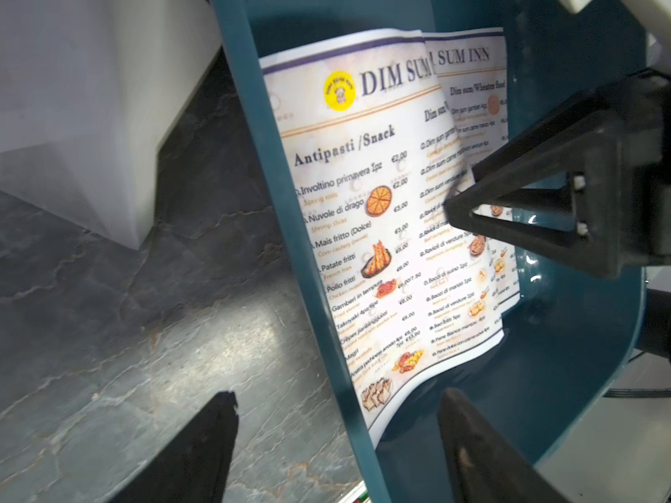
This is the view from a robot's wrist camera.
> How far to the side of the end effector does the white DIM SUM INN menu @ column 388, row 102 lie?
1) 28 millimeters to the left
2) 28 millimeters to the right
2
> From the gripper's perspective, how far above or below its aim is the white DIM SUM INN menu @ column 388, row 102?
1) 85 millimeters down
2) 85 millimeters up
2
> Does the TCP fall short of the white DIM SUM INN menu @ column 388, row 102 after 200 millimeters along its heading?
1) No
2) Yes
1
